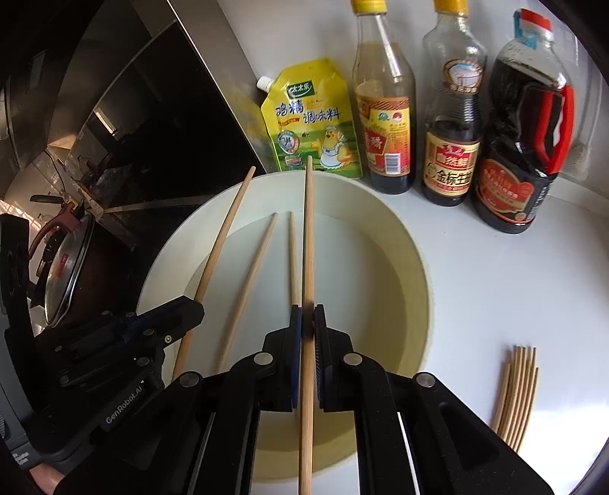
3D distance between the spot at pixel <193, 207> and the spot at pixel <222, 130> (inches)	8.1
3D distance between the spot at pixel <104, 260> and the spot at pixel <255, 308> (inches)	9.1
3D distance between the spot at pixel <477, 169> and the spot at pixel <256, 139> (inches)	11.2
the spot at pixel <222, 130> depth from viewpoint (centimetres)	25.6
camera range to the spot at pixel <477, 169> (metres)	0.204
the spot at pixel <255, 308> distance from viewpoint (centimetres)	23.4
